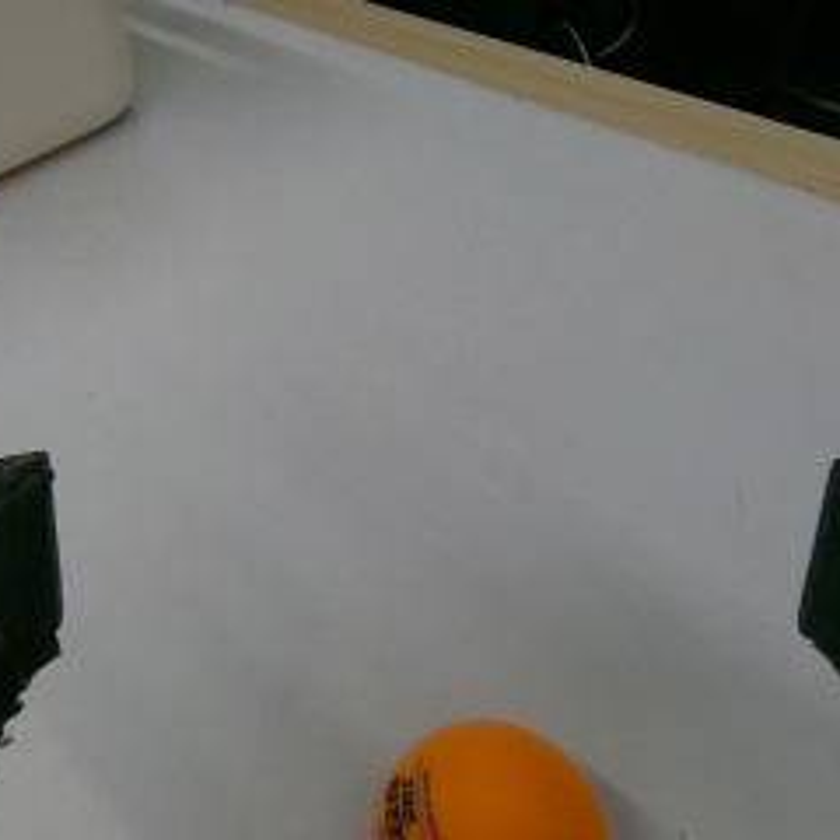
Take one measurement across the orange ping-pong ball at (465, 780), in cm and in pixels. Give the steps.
Actual size: about 3.2 cm
Edges: (390, 780), (586, 780)
Size in the image = 586 - 390 = 196 px
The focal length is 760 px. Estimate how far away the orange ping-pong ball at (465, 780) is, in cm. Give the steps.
Depth = focal length * actual size / size in the image = 760 * 3.2 / 196 = 12.4 cm
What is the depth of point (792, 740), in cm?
15.5
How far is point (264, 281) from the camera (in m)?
0.27
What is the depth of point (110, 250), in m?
0.28
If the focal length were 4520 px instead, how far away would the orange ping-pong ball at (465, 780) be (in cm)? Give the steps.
Depth = focal length * actual size / size in the image = 4520 * 3.2 / 196 = 73.8 cm
